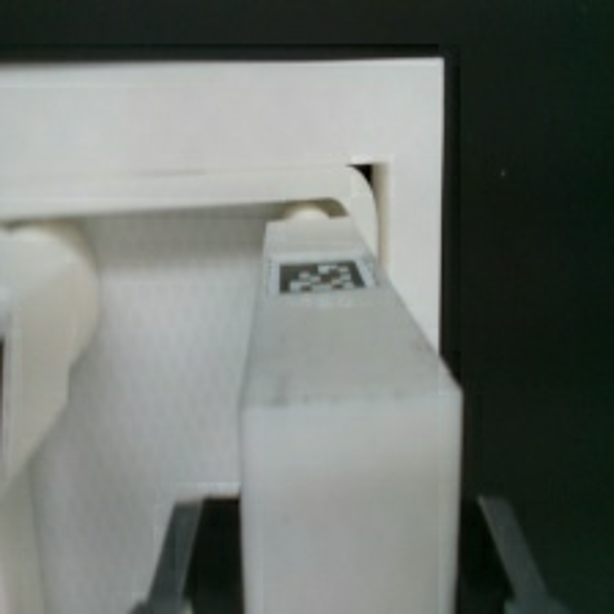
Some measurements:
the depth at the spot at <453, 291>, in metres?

0.197 metres

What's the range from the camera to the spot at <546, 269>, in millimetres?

200 millimetres

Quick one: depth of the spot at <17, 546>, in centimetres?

18.3 centimetres

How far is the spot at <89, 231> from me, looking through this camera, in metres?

0.179 metres

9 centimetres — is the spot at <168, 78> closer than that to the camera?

No

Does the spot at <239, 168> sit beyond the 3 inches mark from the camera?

Yes

